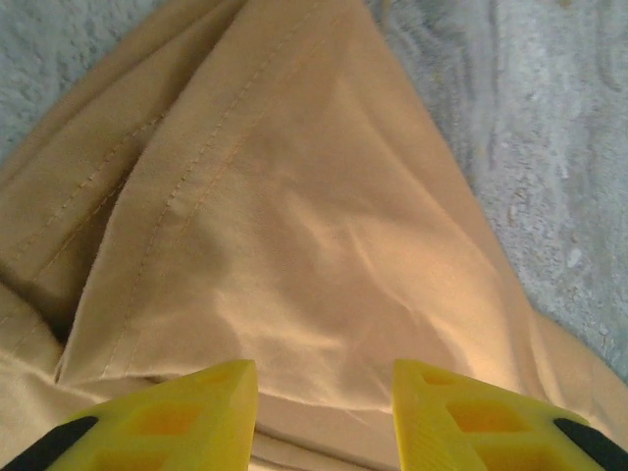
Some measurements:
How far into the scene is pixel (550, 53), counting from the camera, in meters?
Around 0.134 meters.

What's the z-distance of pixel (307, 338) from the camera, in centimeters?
12.8 centimeters.

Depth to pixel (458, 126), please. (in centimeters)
Close to 12.9 centimeters.

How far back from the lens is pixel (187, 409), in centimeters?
7.1 centimeters.

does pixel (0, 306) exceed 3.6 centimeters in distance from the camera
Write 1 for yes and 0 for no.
1

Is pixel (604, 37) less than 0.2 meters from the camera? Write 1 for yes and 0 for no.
1

